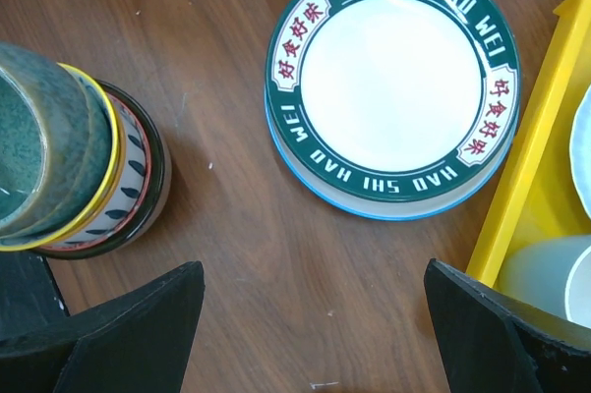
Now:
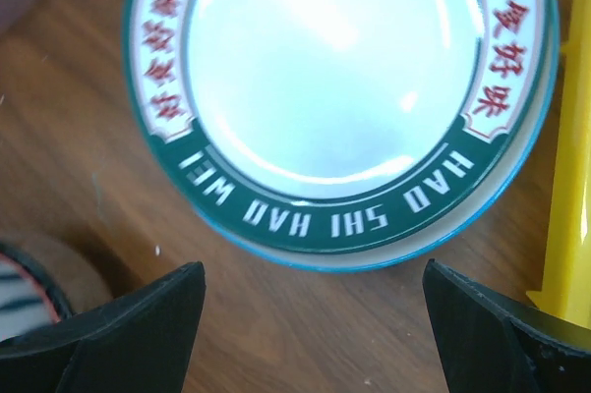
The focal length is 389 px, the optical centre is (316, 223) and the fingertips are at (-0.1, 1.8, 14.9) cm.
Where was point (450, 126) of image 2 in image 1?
[449, 153]
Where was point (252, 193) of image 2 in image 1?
[317, 144]
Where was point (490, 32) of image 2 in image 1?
[484, 113]
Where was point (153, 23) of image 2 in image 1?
[300, 19]
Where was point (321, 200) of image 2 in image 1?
[359, 166]
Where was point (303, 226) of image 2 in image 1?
[345, 176]
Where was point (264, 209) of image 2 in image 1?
[323, 157]
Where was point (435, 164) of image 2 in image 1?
[435, 169]
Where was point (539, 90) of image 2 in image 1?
[500, 150]
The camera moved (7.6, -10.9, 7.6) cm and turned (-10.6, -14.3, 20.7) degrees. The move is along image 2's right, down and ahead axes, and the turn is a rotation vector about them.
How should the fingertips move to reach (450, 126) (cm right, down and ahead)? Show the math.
In image 1: (449, 153)
Lens distortion: small
With the camera's turn undone = (449, 153) rotated by (10.6, 14.3, -20.7) degrees = (526, -9)
Parallax in y = -9 − 126 = -135 px
Pixels from centre = -9 − 223 = -232 px
Depth = (focal length × move down − pixels from centre × move ahead) ÷ parallax = (389 × (-10.9) − (-232) × 7.6) ÷ (-135) = (-4240.1 − (-1763.2)) ÷ (-135) = -2476.9 ÷ (-135) = 18.3 cm
Right of the camera = (x − centre x) × depth ÷ focal length = (450 − 316) × 18.3 ÷ 389 = 6.3 cm
Down from the camera = (y − centre y) × depth ÷ focal length = (126 − 223) × 18.3 ÷ 389 = -4.6 cm
Offset = (right, down, depth) − fingertips = (6.3, -4.6, 18.3) − (-0.1, 1.8, 14.9) = (6.4, -6.4, 3.4) cm
Between the fingers? no
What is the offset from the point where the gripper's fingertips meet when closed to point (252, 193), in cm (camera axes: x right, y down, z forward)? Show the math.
In image 1: (317, 144)
Lens distortion: small
With the camera's turn undone = (317, 144) rotated by (10.6, 14.3, -20.7) degrees = (373, 51)
Parallax in y = 51 − 193 = -142 px
Pixels from centre = 51 − 223 = -172 px
Depth = (focal length × move down − pixels from centre × move ahead) ÷ parallax = (389 × (-10.9) − (-172) × 7.6) ÷ (-142) = (-4240.1 − (-1307.2)) ÷ (-142) = -2932.9 ÷ (-142) = 20.7 cm
Right of the camera = (x − centre x) × depth ÷ focal length = (252 − 316) × 20.7 ÷ 389 = -3.4 cm
Down from the camera = (y − centre y) × depth ÷ focal length = (193 − 223) × 20.7 ÷ 389 = -1.6 cm
Offset = (right, down, depth) − fingertips = (-3.4, -1.6, 20.7) − (-0.1, 1.8, 14.9) = (-3.3, -3.4, 5.8) cm
Between the fingers? no
